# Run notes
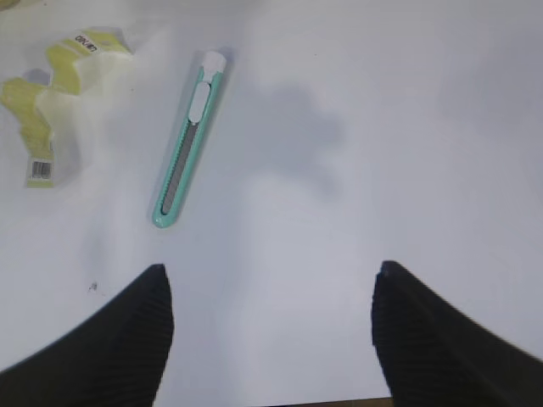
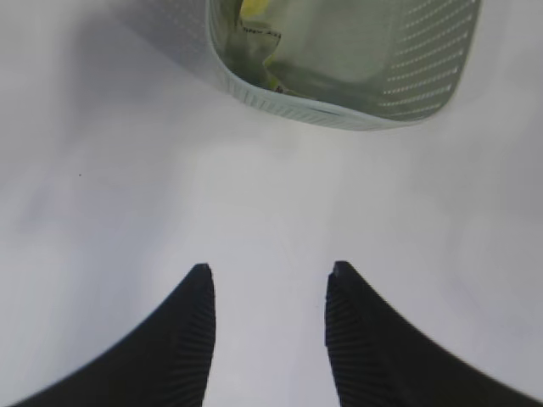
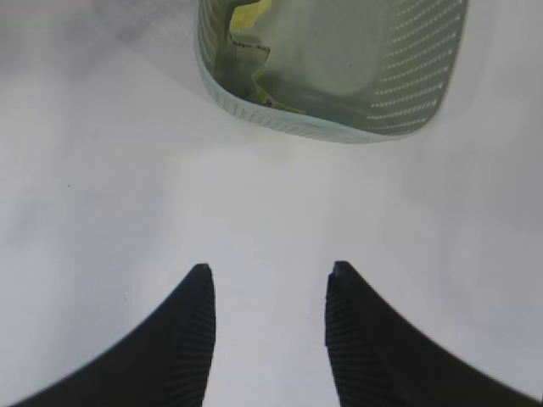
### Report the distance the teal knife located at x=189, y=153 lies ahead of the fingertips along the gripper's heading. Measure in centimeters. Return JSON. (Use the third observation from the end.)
{"answer_cm": 17.4}

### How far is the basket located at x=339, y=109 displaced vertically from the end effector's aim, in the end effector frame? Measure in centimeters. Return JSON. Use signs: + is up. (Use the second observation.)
{"up_cm": 1.8}

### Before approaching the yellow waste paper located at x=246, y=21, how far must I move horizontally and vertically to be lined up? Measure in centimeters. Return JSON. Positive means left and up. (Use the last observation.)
{"left_cm": 1.2, "up_cm": 5.7}

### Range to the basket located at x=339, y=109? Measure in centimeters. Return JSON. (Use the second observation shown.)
{"answer_cm": 22.6}

